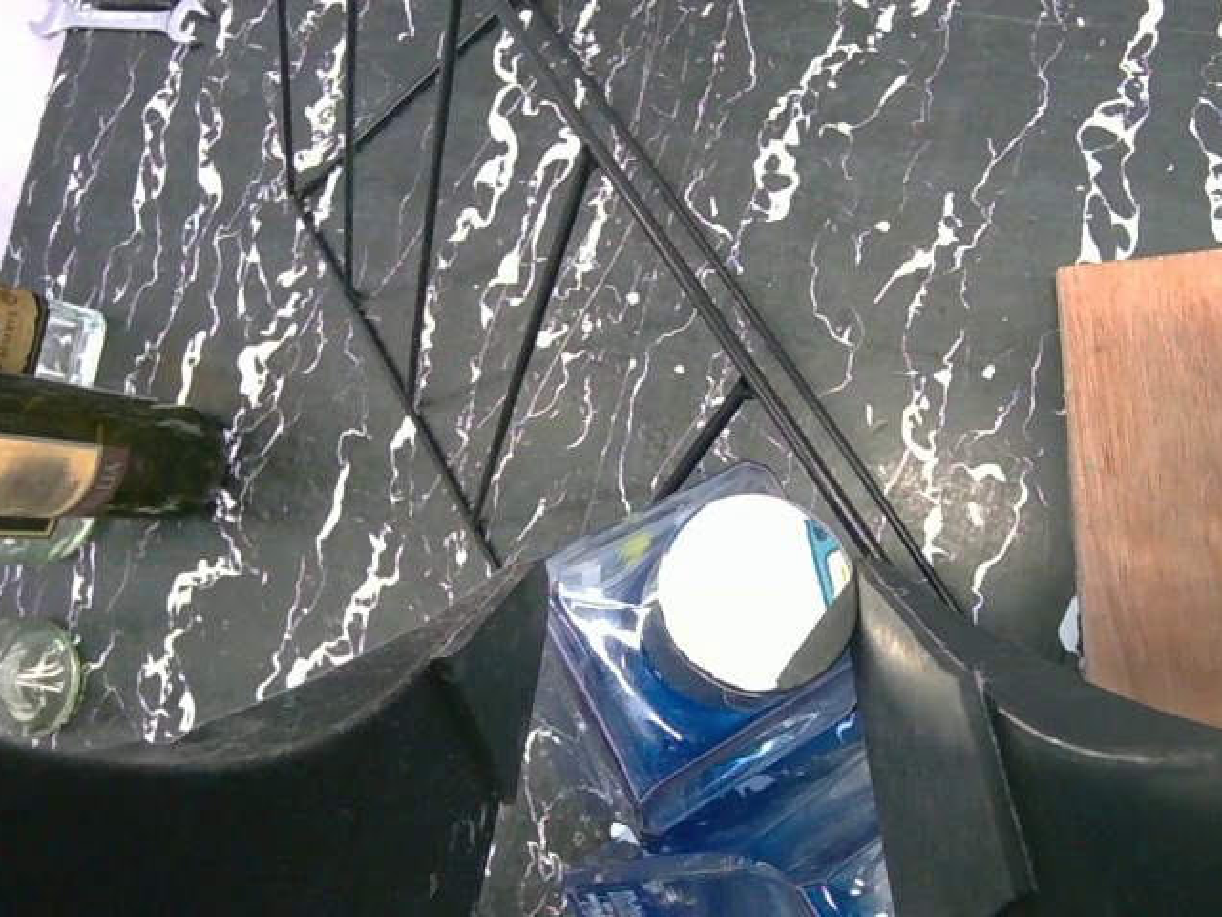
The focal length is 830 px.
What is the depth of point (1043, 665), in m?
0.093
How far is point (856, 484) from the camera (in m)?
0.405
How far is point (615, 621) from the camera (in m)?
0.155
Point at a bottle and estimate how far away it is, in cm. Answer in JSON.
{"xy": [16, 444], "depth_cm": 39.7}
